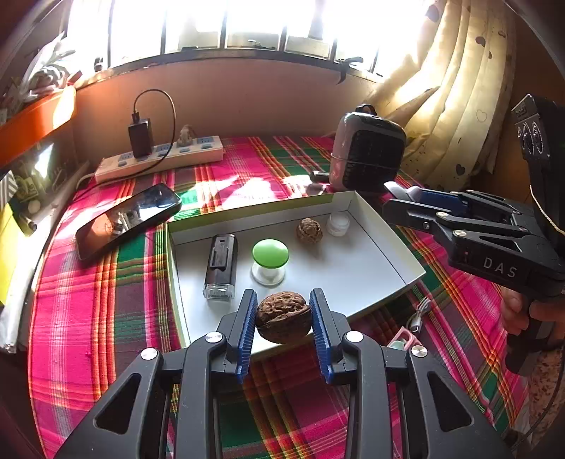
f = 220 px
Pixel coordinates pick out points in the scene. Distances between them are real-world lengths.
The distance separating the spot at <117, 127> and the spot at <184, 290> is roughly 46.5 cm.
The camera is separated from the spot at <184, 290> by 18.7 cm.
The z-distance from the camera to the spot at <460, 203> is 13.1 cm.
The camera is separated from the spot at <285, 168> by 37.6 cm.
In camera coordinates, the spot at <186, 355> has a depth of 6.4 cm.
